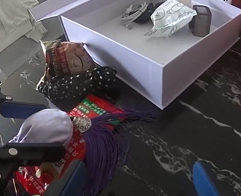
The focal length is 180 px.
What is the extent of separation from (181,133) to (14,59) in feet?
2.77

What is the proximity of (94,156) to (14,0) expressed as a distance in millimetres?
888

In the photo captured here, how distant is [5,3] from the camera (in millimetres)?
667

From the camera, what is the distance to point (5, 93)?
26.9 cm

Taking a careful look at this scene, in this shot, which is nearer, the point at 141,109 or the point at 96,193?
the point at 96,193

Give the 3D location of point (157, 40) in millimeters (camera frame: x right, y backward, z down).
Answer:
(58, -284, -94)

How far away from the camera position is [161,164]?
6.34 inches

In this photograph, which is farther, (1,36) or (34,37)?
(34,37)

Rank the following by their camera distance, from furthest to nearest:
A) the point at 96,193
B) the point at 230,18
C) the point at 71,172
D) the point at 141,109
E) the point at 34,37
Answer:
the point at 34,37, the point at 230,18, the point at 141,109, the point at 96,193, the point at 71,172

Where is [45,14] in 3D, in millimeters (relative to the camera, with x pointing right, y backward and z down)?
(-214, -454, -237)

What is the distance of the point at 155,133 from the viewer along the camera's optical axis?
0.18 meters

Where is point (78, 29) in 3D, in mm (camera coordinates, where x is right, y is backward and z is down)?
(-62, -252, -100)

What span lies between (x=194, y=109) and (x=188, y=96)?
1.9 cm

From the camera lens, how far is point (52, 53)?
0.735 ft

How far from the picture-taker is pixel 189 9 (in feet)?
0.75

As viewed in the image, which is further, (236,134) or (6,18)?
(6,18)

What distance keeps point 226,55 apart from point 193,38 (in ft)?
0.21

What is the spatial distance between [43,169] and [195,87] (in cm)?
19.6

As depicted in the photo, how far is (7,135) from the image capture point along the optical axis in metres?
0.21

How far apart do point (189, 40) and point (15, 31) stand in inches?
31.76

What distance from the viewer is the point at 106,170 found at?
0.541 ft

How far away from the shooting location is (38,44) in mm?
820

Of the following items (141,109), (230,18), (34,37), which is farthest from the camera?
(34,37)
